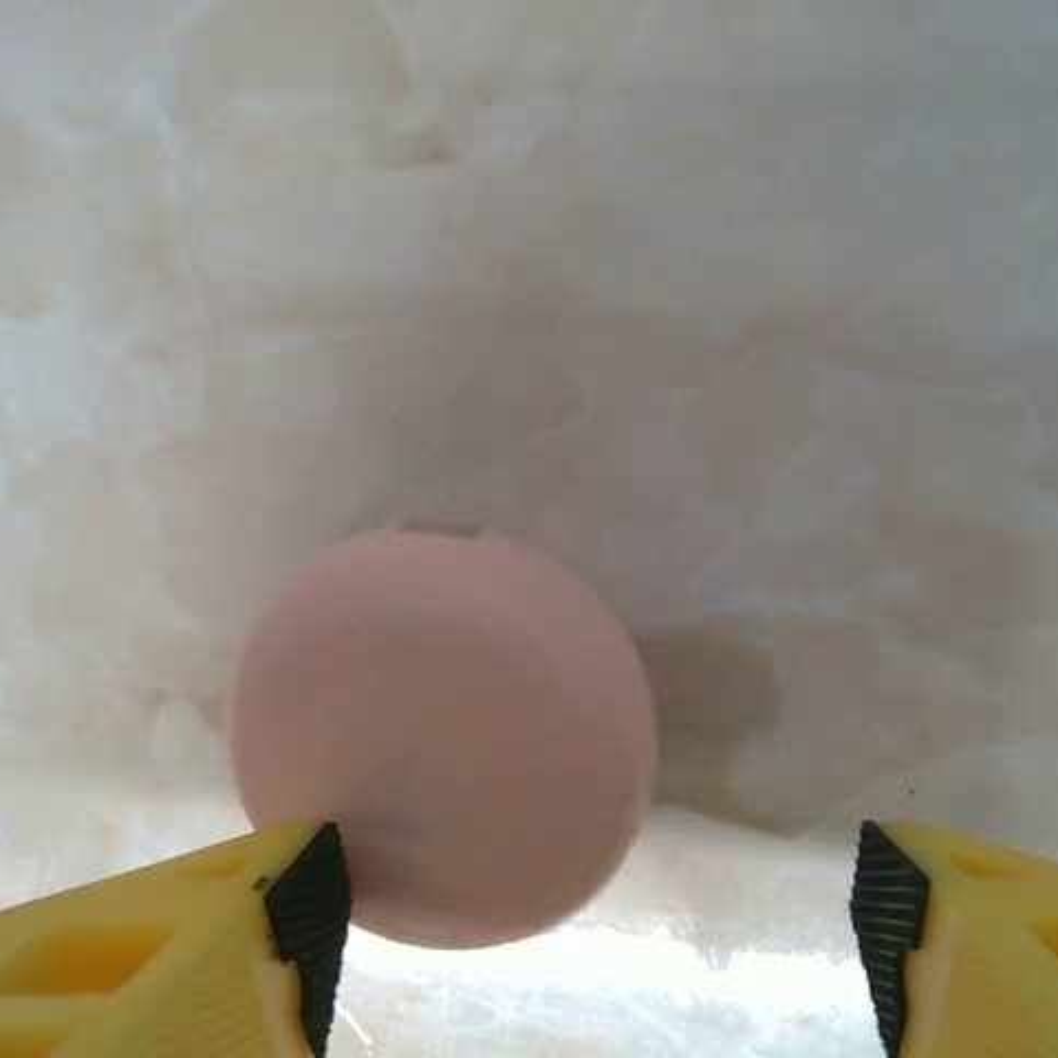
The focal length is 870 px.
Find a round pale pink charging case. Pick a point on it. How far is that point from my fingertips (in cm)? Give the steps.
Where the fingertips would meet: pixel (603, 865), depth ≈ 9.3 cm
Round pale pink charging case: pixel (444, 695), depth ≈ 9.0 cm
Ahead = object depth - fingertip depth = 9.0 - 9.3 = -0.3 cm
Right of the fingertips ≈ -1.7 cm
Down from the fingertips ≈ -1.9 cm
Total distance = √(ahead² + right² + down²) = √((-0.3)² + (-1.7)² + (-1.9)²) = 2.6 cm
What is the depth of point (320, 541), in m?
0.111
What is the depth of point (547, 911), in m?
0.095
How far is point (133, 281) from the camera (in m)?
0.110
